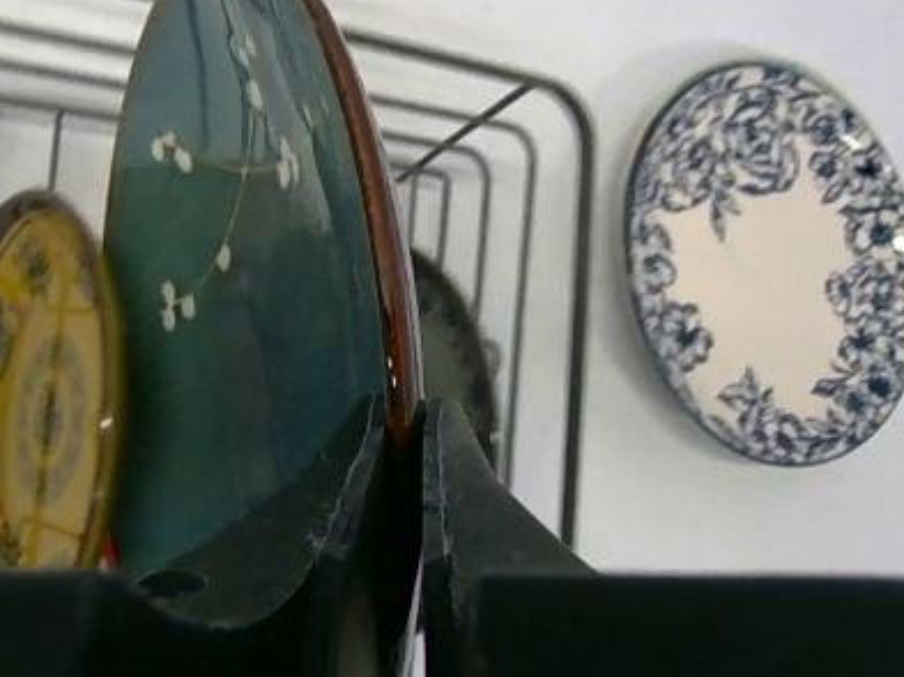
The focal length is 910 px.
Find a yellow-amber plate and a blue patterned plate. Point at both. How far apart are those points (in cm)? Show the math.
Yellow-amber plate: at (21, 431), depth: about 30.0 cm
Blue patterned plate: at (774, 236), depth: about 50.5 cm
Difference in the image plane: about 33.6 cm
Depth difference = 50.5 - 30.0 = 20.5 cm
Straight-line distance = sqrt(difference in the image plane^2 + depth difference^2) = sqrt(33.6^2 + 20.5^2) = 39.4 cm
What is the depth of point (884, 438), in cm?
55.8
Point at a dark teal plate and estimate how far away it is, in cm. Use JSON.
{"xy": [256, 254], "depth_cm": 19.1}
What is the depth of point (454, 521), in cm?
9.1
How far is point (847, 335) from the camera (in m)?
0.518
